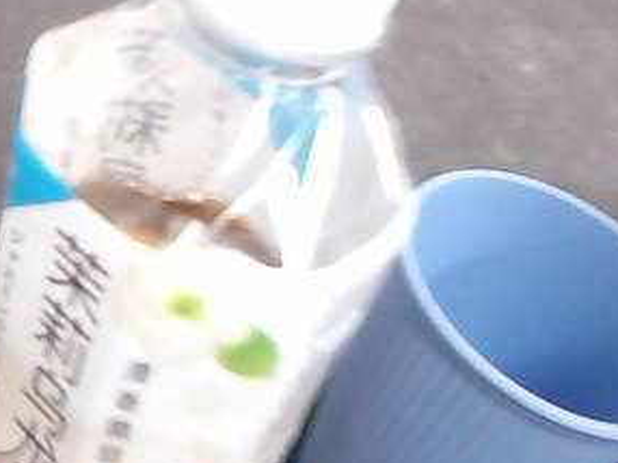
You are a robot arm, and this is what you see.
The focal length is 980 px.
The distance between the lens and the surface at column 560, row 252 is 27.9 centimeters.
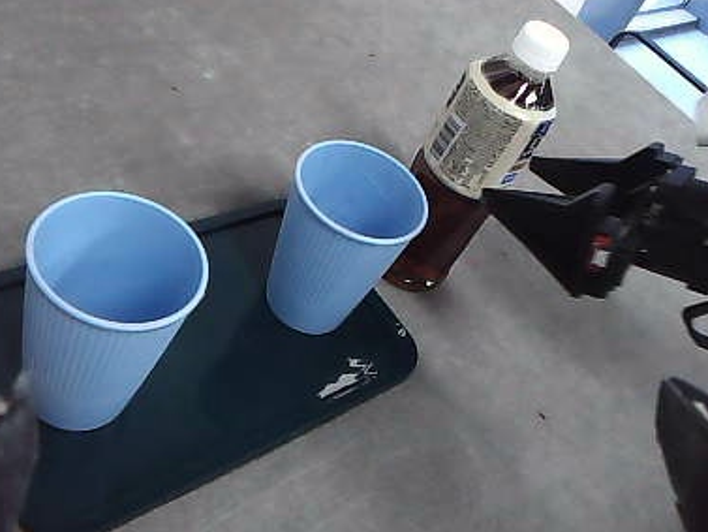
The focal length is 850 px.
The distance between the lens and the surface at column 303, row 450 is 49.8 centimeters.
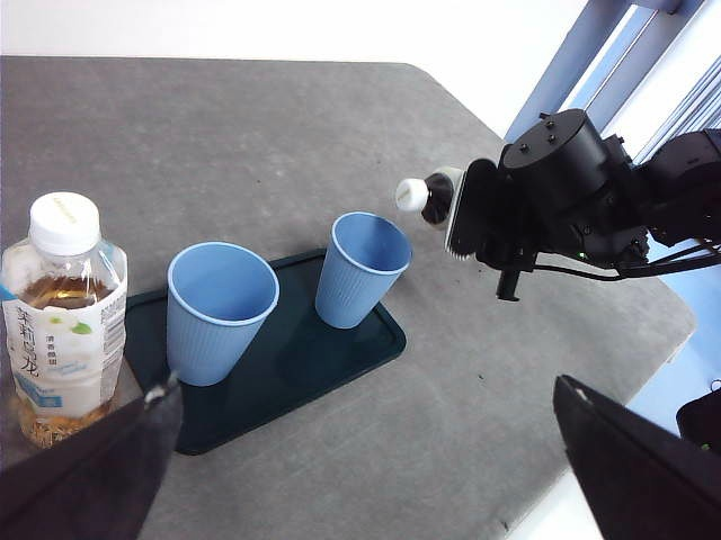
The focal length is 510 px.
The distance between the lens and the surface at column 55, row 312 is 26.4 centimeters.
